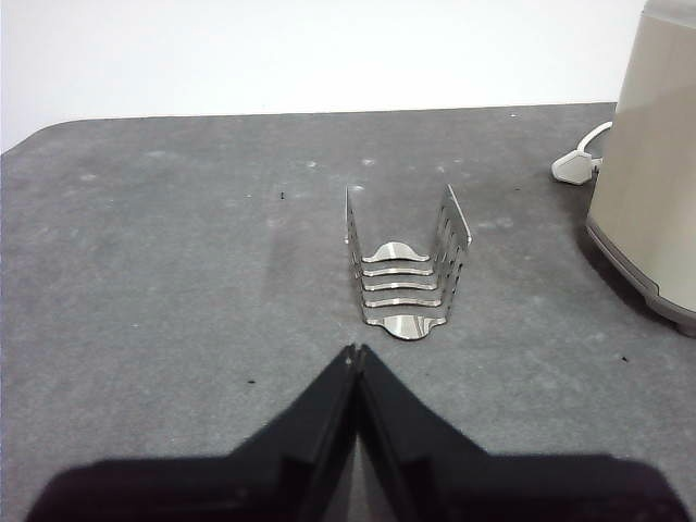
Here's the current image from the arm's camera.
I want the one farther from the camera, point <479, 33> or point <407, 218>.
Answer: point <479, 33>
I want the one farther from the camera, point <296, 495> or point <218, 342>.
Answer: point <218, 342>
I want the one farther from the camera, point <46, 313> or point <435, 394>.
Answer: point <46, 313>
What's the depth to point <298, 300>? Give it in centimeters.
Answer: 34.4
Could you tell me how far apart point <218, 342> and point <479, 33> really are? Give it in centimeters.
Answer: 56.9
Could you tell me how far apart point <296, 495> and point <435, 394> really are? Give it in centimeters.
Answer: 21.9
What is the distance between point <46, 313> and point <407, 218>, measured point to point? Give it in centimeters.
Answer: 28.7
